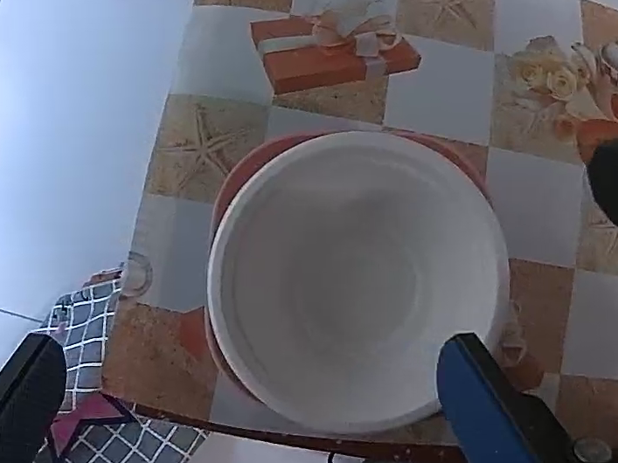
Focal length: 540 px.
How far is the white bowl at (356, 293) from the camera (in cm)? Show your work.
Physical span ~ 13.7 cm
Edges: (253, 397), (457, 166)
Span in pixels = sqrt((457 - 253)**2 + (397 - 166)**2) = 308 px
Depth = focal length * physical span / span in pixels = 540 * 13.7 / 308 = 24.0 cm
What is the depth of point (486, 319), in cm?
22.0
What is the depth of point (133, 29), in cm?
96.3
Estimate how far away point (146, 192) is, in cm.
30.7
